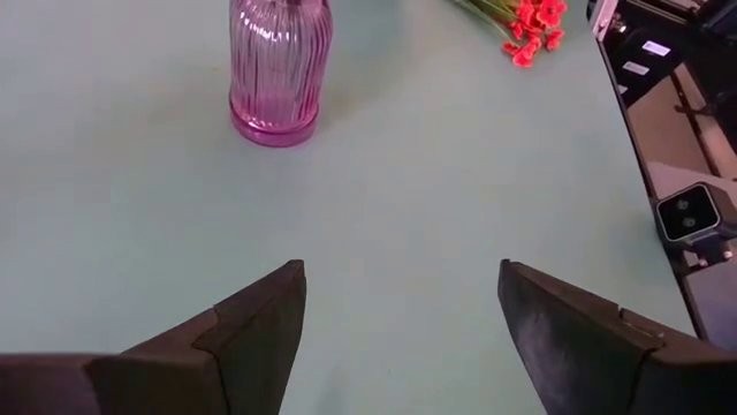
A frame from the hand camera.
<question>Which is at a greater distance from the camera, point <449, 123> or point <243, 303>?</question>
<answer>Point <449, 123>.</answer>
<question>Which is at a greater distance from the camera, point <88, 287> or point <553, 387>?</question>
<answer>Point <88, 287>.</answer>
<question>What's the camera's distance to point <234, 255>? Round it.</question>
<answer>~23 centimeters.</answer>
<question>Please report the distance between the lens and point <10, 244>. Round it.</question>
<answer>~20 centimeters.</answer>
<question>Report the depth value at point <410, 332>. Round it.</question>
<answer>~24 centimeters.</answer>
